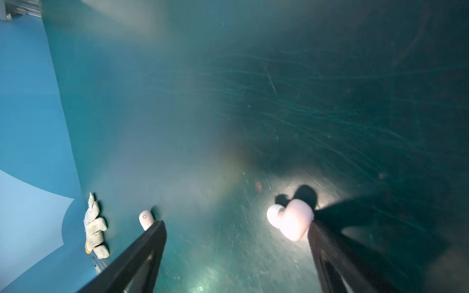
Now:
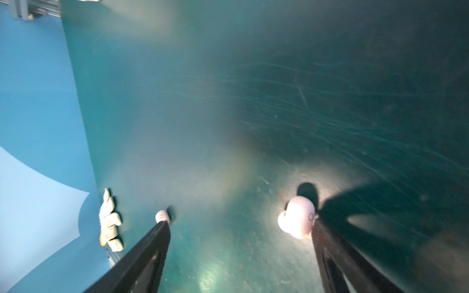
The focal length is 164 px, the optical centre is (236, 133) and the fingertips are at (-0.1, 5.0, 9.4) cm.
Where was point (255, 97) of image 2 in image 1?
[230, 88]
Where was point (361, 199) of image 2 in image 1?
[328, 182]
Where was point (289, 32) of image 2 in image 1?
[258, 23]
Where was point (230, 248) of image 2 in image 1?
[212, 243]
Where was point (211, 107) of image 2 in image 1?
[191, 102]
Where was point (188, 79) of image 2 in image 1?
[168, 75]
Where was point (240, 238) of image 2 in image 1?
[221, 232]
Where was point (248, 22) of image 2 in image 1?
[221, 15]
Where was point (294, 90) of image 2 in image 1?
[265, 79]
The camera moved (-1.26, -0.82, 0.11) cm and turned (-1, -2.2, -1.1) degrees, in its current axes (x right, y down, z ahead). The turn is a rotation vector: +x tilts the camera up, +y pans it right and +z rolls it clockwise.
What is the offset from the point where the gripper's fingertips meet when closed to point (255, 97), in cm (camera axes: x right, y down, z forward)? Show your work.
In image 1: (230, 88)
Lens distortion: small
With the camera's turn undone = (230, 88) rotated by (1, 2.2, 1.1) degrees = (237, 85)
Shift in x = 237 - 255 = -18 px
Pixels from centre = 237 - 236 = 1 px
Depth = (focal length * move right - pixels from centre * move ahead) / shift = (164 * (-1.26) - 1 * 0.11) / (-18) = (-206.64 - 0.11) / (-18) = -206.75 / (-18) = 11.5 cm
Right of the camera = (x - centre x) * depth / focal length = (255 - 236) * 11.5 / 164 = 1.3 cm
Down from the camera = (y - centre y) * depth / focal length = (97 - 133) * 11.5 / 164 = -2.5 cm
From the fingertips = (right, down, depth) - fingertips = (1.3, -2.5, 11.5) - (-0.1, 5.0, 9.4) = (1.4, -7.5, 2.1) cm
Between the fingers? no
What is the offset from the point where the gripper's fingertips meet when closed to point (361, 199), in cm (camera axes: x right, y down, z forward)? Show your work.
In image 1: (328, 182)
Lens distortion: small
With the camera's turn undone = (328, 182) rotated by (1, 2.2, 1.1) degrees = (335, 182)
Shift in x = 335 - 361 = -26 px
Pixels from centre = 335 - 236 = 99 px
Depth = (focal length * move right - pixels from centre * move ahead) / shift = (164 * (-1.26) - 99 * 0.11) / (-26) = (-206.64 - 10.89) / (-26) = -217.53 / (-26) = 8.4 cm
Right of the camera: about 6.4 cm
Down from the camera: about 3.2 cm
From the fingertips = (right, down, depth) - fingertips = (6.4, 3.2, 8.4) - (-0.1, 5.0, 9.4) = (6.5, -1.8, -1.0) cm
Between the fingers? no
